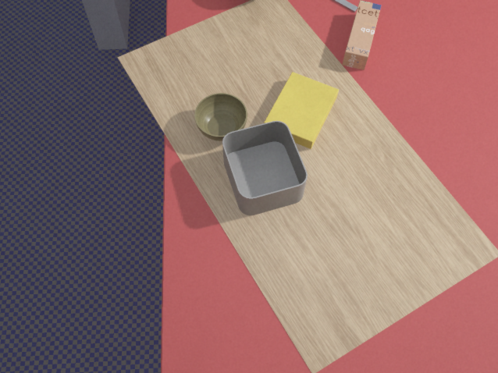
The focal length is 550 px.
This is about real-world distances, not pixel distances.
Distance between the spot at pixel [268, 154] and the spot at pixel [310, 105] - 10.8 centimetres
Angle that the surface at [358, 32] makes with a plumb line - 90 deg
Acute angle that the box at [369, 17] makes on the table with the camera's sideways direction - 73 deg
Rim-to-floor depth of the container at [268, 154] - 5.8 centimetres
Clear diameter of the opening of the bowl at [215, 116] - 8.0 centimetres
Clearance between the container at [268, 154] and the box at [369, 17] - 19.6 centimetres
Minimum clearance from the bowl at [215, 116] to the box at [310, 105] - 2.8 centimetres
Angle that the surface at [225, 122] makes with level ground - 0 deg
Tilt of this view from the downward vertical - 27 deg
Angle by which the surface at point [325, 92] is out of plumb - 90 deg
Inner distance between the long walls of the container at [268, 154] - 10.1 centimetres
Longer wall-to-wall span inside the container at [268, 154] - 11.3 centimetres
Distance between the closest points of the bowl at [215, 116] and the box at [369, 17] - 20.6 centimetres
